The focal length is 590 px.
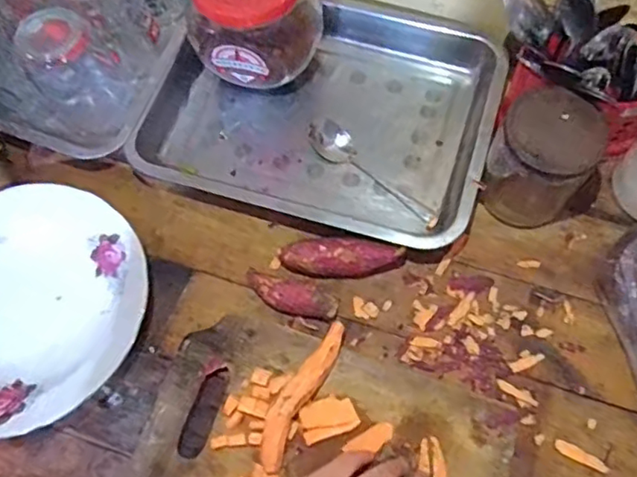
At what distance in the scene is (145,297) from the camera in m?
0.532

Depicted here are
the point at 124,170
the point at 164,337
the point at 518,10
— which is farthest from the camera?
the point at 124,170

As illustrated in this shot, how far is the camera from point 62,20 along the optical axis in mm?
552

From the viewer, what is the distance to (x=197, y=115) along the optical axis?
0.642 metres

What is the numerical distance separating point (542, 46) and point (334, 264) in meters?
0.269

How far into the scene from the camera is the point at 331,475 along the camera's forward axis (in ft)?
1.481

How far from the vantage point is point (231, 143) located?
627 millimetres

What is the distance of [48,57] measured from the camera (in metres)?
0.543

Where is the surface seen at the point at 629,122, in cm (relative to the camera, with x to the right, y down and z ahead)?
(29.3, -11.0, 54.3)

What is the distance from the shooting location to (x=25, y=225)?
0.589m

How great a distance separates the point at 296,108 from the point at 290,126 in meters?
0.025

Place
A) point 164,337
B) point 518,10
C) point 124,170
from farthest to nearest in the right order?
point 124,170 > point 164,337 > point 518,10

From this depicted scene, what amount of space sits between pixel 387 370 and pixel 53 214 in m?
0.356

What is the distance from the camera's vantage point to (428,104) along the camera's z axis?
63.0 centimetres

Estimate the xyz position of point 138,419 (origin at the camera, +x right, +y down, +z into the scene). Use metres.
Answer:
(-0.158, 0.158, 0.537)

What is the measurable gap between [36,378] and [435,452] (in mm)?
352

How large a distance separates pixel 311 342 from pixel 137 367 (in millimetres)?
161

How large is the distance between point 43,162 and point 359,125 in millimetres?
340

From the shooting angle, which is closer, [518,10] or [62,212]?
[518,10]

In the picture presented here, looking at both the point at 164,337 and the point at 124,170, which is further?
the point at 124,170

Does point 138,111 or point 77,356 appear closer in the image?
point 77,356

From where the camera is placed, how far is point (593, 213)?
58.2cm

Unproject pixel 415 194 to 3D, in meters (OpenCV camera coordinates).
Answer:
(0.098, -0.045, 0.591)
